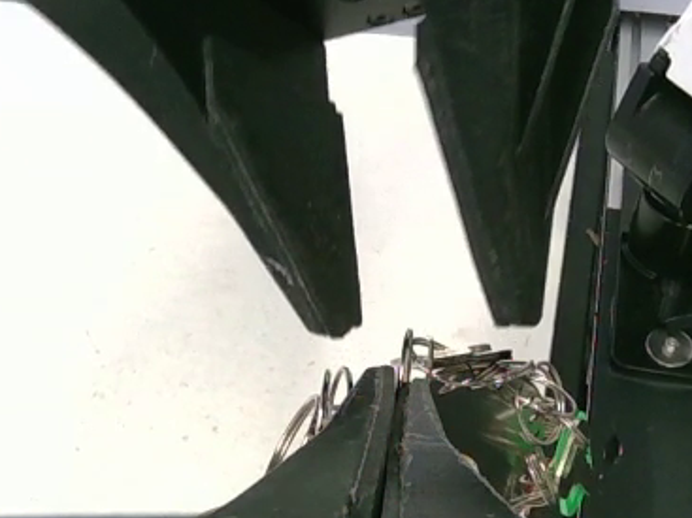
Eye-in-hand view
- Along the viewing direction, how far away is the point at (306, 343)? Tell me briefly.
- Roughly 48.5 centimetres from the viewpoint.
- What is the depth value of the point at (487, 108)? Answer in a sentence.
- I'd estimate 13.4 centimetres.
- Depth-wise, which is further back, the point at (587, 385) or the point at (255, 155)? Answer in a sentence.
- The point at (587, 385) is further away.
- Find the distance between the point at (568, 317) and the camera. Tell me briefly.
- Estimated at 47.8 centimetres.
- Camera-to-point at (74, 157) range? Tell me briefly.
- 64.0 centimetres, roughly.
- Camera distance of the point at (687, 436)? Tell me briefly.
- Depth: 40.9 centimetres.
